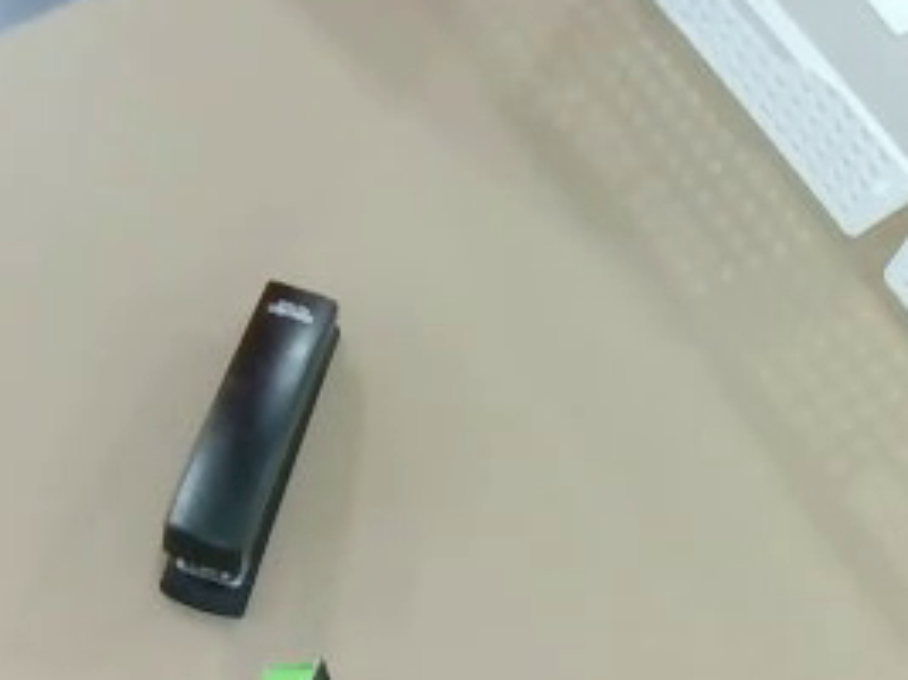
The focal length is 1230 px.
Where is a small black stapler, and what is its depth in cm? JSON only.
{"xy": [249, 447], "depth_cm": 40.2}
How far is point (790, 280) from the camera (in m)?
0.542
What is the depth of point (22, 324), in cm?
45.0
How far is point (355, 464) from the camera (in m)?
0.462
